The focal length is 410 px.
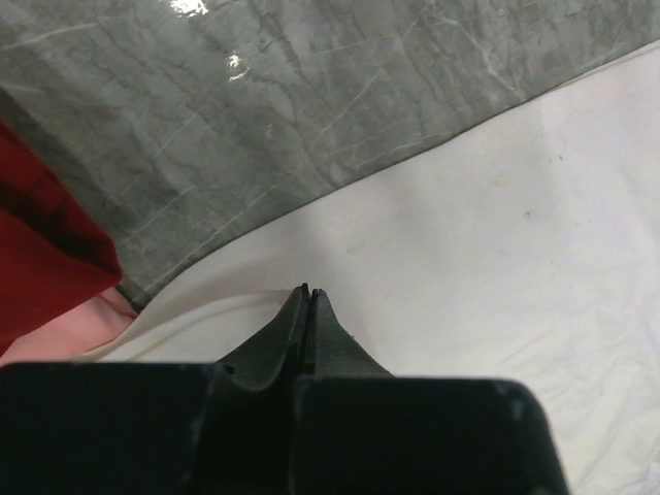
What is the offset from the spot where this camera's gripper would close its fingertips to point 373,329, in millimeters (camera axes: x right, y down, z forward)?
(32, 28, 84)

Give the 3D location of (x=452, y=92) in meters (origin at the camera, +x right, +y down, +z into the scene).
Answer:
(0.058, -0.074, 0.187)

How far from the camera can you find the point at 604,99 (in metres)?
0.213

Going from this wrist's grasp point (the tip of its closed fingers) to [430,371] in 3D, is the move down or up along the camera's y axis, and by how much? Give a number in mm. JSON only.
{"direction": "down", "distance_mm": 62}

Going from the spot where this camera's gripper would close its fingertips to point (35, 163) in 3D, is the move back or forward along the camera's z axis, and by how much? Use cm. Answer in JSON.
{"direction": "back", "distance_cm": 3.2}

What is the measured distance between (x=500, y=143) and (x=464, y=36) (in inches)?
2.22

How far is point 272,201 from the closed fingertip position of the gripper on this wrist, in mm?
56

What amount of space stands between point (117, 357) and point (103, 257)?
0.254 feet

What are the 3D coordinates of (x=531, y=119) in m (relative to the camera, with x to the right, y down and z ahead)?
(0.104, -0.067, 0.205)

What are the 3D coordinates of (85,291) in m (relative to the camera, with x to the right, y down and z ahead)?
(-0.072, 0.012, 0.119)

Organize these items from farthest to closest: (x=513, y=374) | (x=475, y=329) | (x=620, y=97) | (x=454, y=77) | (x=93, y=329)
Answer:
(x=513, y=374) > (x=475, y=329) > (x=620, y=97) > (x=454, y=77) > (x=93, y=329)

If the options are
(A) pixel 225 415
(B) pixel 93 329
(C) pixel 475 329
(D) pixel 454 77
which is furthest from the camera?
(C) pixel 475 329

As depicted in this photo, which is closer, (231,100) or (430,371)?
(231,100)

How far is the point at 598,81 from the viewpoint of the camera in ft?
0.680

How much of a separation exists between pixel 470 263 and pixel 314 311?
5.76 inches

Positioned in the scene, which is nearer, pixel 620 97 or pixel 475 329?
pixel 620 97

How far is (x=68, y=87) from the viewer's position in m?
0.143

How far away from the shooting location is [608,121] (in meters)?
0.220

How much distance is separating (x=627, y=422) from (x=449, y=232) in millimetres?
312

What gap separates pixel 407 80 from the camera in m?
0.178

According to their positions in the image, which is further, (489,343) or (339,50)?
(489,343)

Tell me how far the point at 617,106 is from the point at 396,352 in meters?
0.185

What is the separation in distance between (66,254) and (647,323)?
15.22 inches

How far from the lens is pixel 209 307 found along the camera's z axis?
19.4cm

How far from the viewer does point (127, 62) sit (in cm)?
14.5

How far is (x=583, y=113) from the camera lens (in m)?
0.213

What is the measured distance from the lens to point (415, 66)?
17.7 cm
